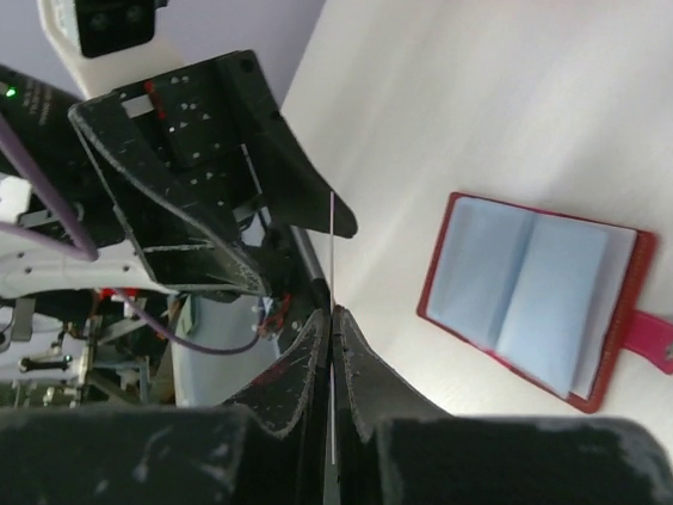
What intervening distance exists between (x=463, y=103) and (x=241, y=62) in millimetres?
195

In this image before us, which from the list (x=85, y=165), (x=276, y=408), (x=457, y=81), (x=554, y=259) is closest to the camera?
(x=276, y=408)

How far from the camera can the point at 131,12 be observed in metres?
0.231

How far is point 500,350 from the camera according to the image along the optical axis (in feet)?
1.002

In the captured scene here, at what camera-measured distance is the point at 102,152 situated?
0.217m

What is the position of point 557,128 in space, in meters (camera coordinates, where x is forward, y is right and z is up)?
(0.299, 0.143, 0.080)

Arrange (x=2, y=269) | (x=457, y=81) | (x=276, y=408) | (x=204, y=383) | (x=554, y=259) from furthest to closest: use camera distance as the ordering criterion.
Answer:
(x=204, y=383)
(x=2, y=269)
(x=457, y=81)
(x=554, y=259)
(x=276, y=408)

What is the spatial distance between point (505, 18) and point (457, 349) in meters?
0.252

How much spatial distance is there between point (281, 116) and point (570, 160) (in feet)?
0.590

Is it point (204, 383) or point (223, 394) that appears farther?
point (204, 383)

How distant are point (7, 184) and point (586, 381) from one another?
17.55 inches

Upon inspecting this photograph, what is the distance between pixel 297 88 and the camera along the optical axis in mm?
680

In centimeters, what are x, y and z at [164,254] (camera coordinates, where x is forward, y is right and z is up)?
(25.0, -9.2, -0.1)

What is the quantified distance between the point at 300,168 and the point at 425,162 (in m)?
0.187

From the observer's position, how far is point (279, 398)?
3.14 inches

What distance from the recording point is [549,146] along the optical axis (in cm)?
30.2

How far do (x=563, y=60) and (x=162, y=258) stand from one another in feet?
0.912

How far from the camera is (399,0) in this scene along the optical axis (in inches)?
18.87

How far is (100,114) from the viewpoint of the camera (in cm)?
21.8

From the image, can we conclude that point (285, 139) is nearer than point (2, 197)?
Yes

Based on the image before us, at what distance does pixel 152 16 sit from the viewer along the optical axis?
240 millimetres

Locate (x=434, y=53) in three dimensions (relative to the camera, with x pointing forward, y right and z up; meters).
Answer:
(0.417, 0.088, 0.179)

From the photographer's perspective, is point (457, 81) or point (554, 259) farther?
point (457, 81)
